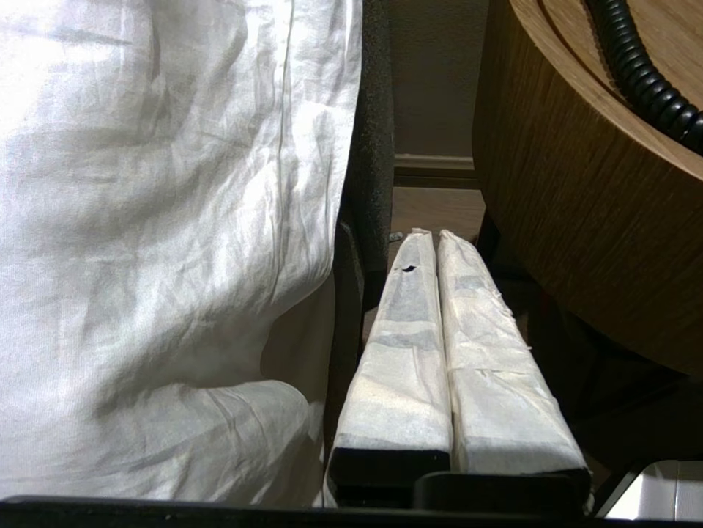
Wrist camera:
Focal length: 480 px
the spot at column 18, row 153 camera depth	15 cm
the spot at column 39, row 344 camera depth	15 cm
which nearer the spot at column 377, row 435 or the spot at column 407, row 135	the spot at column 377, row 435
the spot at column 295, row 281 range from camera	23 cm
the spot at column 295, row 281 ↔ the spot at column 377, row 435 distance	15 cm
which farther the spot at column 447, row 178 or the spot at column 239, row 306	the spot at column 447, row 178
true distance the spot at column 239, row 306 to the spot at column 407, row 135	78 cm
